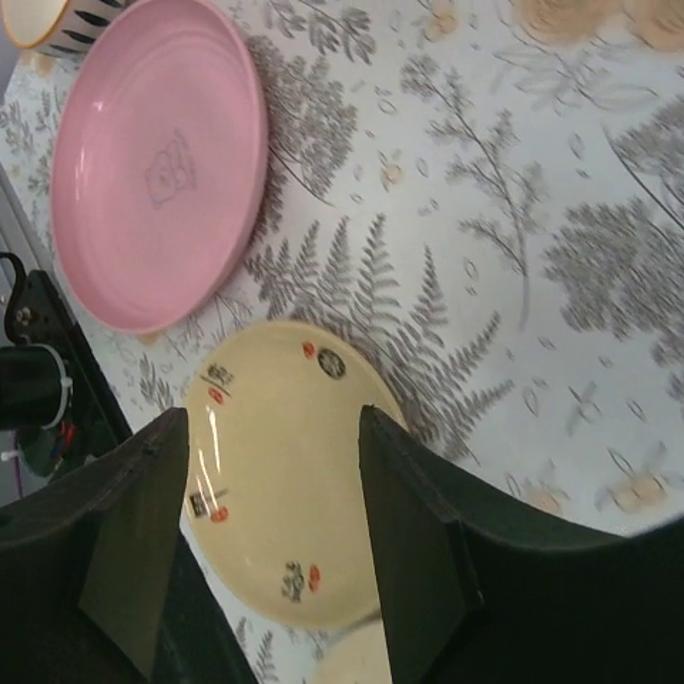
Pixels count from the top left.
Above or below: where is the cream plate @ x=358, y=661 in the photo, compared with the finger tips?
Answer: below
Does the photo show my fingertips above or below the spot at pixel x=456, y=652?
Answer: above
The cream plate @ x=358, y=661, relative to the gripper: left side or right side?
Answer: right
